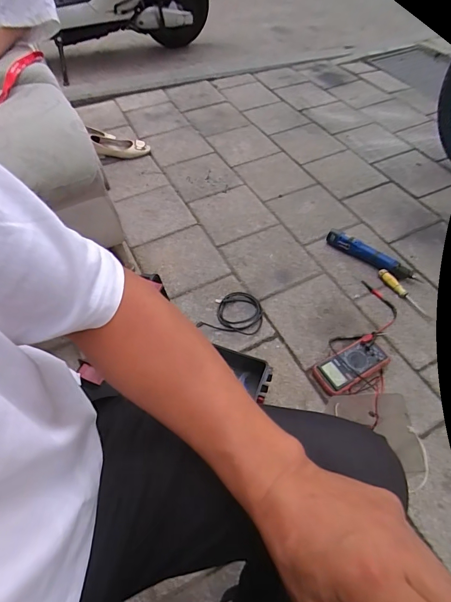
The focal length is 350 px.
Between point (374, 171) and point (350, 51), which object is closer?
point (374, 171)

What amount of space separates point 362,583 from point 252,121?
1.72 meters

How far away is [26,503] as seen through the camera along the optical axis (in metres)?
0.22

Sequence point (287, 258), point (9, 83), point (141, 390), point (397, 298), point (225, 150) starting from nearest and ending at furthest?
point (141, 390)
point (9, 83)
point (397, 298)
point (287, 258)
point (225, 150)

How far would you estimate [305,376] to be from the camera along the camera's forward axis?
0.89m

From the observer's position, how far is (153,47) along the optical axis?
80.17 inches

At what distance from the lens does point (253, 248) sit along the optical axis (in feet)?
3.76

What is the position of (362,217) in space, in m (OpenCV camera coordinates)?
(0.471, -0.287, 1.215)

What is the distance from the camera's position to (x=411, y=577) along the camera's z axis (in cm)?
19.9

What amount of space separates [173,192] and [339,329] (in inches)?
30.68

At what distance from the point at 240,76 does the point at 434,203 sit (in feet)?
4.18

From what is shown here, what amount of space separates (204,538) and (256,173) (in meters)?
1.29

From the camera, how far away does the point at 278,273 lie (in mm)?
1075

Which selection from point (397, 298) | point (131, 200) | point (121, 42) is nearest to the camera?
point (397, 298)

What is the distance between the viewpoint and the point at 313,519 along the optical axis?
0.23 metres

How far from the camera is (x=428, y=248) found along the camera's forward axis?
1.11 m

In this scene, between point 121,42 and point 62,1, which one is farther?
point 121,42

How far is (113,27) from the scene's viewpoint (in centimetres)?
179.1

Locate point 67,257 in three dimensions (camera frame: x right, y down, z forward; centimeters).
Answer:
(-11.4, -3.1, 25.5)

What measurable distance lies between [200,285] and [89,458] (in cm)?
77.0

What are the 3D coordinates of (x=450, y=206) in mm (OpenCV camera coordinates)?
(782, -329, 1229)

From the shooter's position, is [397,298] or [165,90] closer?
[397,298]

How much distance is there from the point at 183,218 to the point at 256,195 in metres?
0.29
